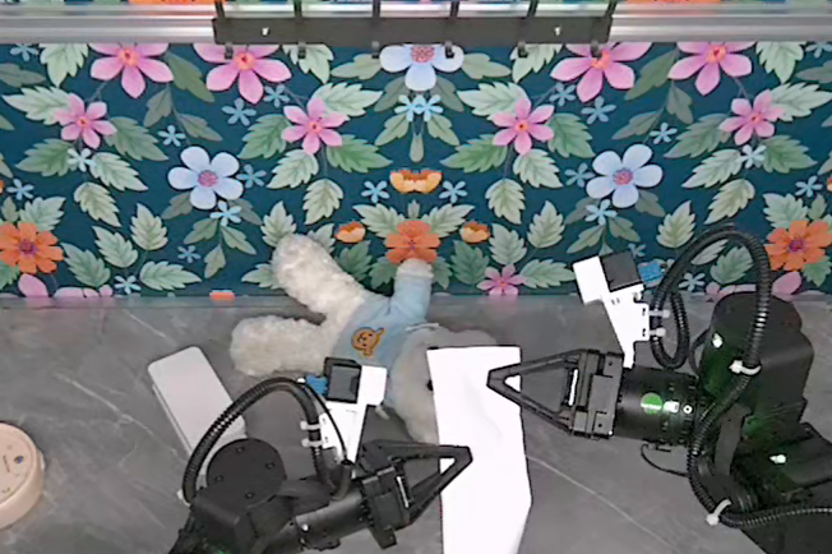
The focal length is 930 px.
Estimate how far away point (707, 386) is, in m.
0.658
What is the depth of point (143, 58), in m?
0.994
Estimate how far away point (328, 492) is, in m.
0.735
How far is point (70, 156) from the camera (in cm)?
108.6
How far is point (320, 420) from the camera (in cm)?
74.4
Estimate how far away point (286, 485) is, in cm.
66.8
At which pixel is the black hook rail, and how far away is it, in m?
(299, 29), 0.935 m
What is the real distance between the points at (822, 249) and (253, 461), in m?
0.880
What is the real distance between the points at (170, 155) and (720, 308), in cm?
68.7
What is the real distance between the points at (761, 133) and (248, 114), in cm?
58.5
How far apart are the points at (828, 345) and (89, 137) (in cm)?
93.7
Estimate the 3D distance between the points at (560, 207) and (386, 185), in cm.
22.0
